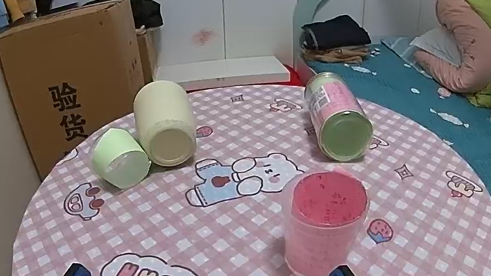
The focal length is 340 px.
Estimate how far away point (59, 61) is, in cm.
101.1
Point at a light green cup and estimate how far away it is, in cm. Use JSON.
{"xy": [121, 165], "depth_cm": 36.8}
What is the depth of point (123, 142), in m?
0.373
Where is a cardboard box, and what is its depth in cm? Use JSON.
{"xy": [76, 87], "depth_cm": 107.5}
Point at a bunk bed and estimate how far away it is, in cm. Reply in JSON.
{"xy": [487, 131], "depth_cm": 95.8}
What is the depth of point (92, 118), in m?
1.151
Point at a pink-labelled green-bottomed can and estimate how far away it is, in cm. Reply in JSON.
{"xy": [337, 123], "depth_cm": 36.8}
